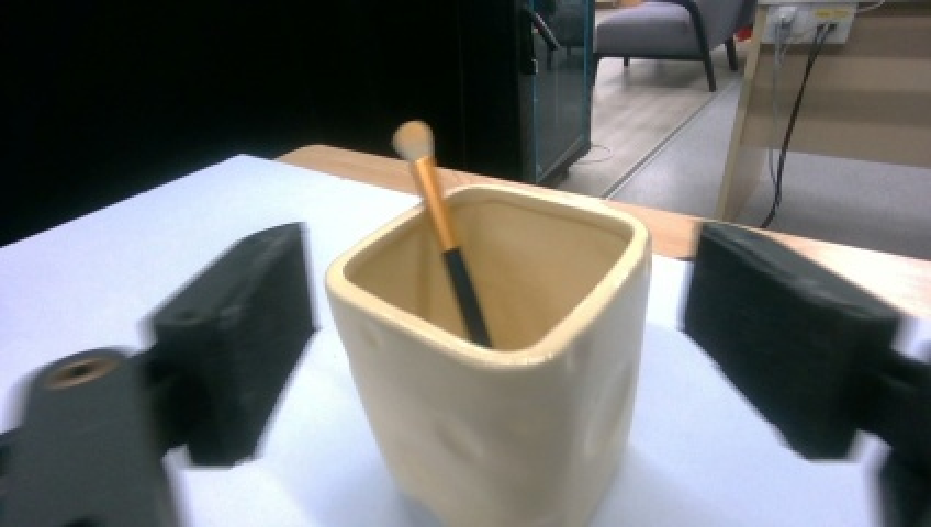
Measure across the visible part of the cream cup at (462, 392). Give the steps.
Actual size ≈ 12.7 cm
Opposite edges: (418, 501), (546, 190)
Size in the image = √((546 − 418)² + (501 − 190)²) = 336 px
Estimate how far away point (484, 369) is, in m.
0.112
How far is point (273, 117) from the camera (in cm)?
127.9
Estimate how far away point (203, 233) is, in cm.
43.8
